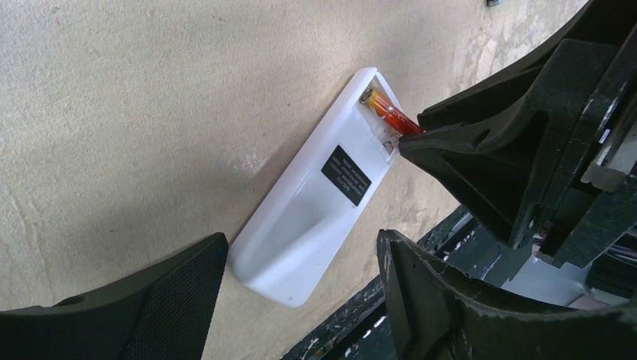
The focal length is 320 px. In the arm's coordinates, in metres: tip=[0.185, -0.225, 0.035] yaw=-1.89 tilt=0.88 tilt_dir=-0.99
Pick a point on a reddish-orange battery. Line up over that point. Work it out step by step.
Reddish-orange battery: at (372, 99)
Going straight down, the gripper lands at: (293, 229)
Gap right in the image: about 0.054 m
Gap up in the image: about 0.063 m
Image right, in the arm's axes = (cos(yaw), sin(yaw)) = (cos(-1.89), sin(-1.89)) = (-0.314, -0.949)
Image up, in the arm's axes = (-sin(yaw), cos(yaw)) = (0.949, -0.314)
Move = gap right * image right + gap up * image up = 0.054 * (-0.314, -0.949) + 0.063 * (0.949, -0.314) = (0.043, -0.071) m
Goal = tip + move = (0.185, -0.225) + (0.043, -0.071) = (0.228, -0.296) m
Length of the move = sqrt(0.043^2 + (-0.071)^2) = 0.083 m
Lined up to begin with (within 0.02 m)? 0.083 >= 0.02, so no
